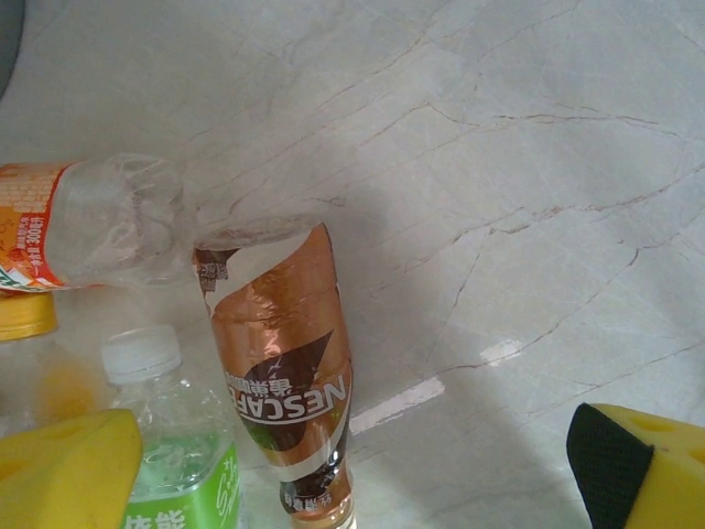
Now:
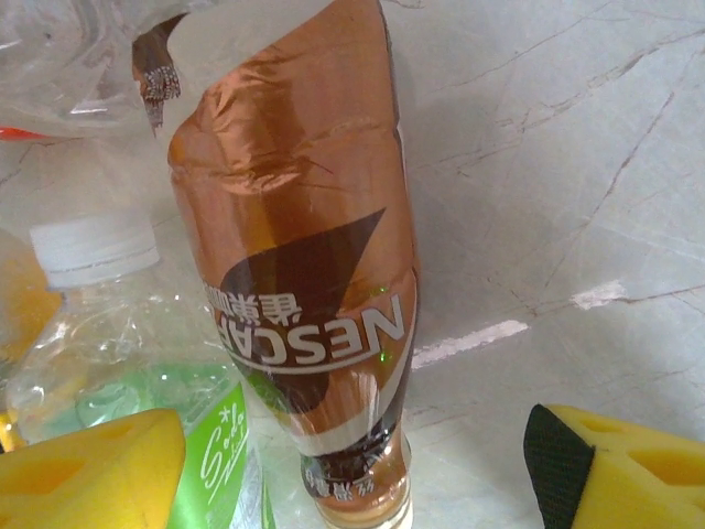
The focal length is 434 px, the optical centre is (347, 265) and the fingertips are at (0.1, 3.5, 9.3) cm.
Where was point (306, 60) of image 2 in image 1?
[296, 267]
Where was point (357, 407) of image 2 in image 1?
[319, 444]
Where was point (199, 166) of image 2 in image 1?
[238, 315]
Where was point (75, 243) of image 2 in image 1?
[135, 355]
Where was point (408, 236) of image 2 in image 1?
[345, 342]
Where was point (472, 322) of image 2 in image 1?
[384, 387]
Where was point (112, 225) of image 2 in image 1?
[156, 342]
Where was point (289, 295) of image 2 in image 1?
[285, 379]
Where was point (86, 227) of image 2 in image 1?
[141, 344]
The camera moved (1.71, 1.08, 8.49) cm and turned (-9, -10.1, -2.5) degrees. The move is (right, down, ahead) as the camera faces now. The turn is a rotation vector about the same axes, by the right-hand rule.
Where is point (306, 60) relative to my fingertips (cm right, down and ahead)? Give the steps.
Match in image 1: (296, 267)
Lens distortion: small
Without the rotation = (296, 267) rotated by (9, 10.1, 2.5) degrees = (374, 198)
Shift in y = 198 - 60 = 138 px
Pixels from centre = 198 - 265 = -67 px
Depth = (focal length * move down - pixels from centre * move ahead) / shift = (434 * 1.08 - (-67) * 8.49) / 138 = (468.72 - (-568.83)) / 138 = 1037.55 / 138 = 7.5 cm
Right of the camera = (x - centre x) * depth / focal length = (306 - 347) * 7.5 / 434 = -0.7 cm
Down from the camera = (y - centre y) * depth / focal length = (60 - 265) * 7.5 / 434 = -3.5 cm
From the fingertips = (right, down, depth) - fingertips = (-0.7, -3.5, 7.5) - (0.1, 3.5, 9.3) = (-0.8, -7.0, -1.8) cm
Between the fingers? no
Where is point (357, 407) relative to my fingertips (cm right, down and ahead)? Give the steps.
Match in image 1: (319, 444)
Lens distortion: small
Without the rotation = (319, 444) rotated by (9, 10.1, 2.5) degrees = (389, 369)
Shift in y = 369 - 407 = -38 px
Pixels from centre = 369 - 265 = 104 px
Depth = (focal length * move down - pixels from centre * move ahead) / shift = (434 * 1.08 - 104 * 8.49) / (-38) = (468.72 - 882.96) / (-38) = -414.24 / (-38) = 10.9 cm
Right of the camera = (x - centre x) * depth / focal length = (357 - 347) * 10.9 / 434 = 0.3 cm
Down from the camera = (y - centre y) * depth / focal length = (407 - 265) * 10.9 / 434 = 3.6 cm
From the fingertips = (right, down, depth) - fingertips = (0.3, 3.6, 10.9) - (0.1, 3.5, 9.3) = (0.2, 0.1, 1.6) cm
Between the fingers? maybe
